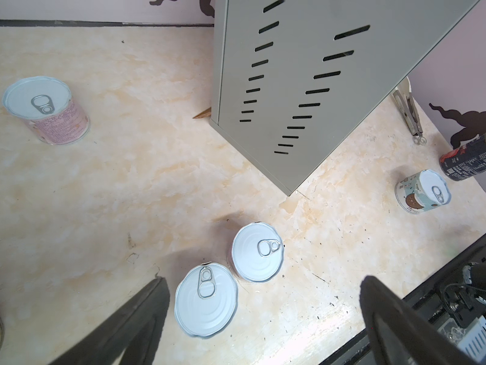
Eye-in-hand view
left or right of the jaws: the pale pull-tab lid @ (41, 102)
Answer:
Looks like left.
How far into the scene is the pale pull-tab lid @ (41, 102), counting from the camera?
Answer:
287 millimeters.
Determine, in the wrist camera frame, whether the TCP must shift up or down to point straight at the pale pull-tab lid @ (41, 102).
Answer:
Looks like up.
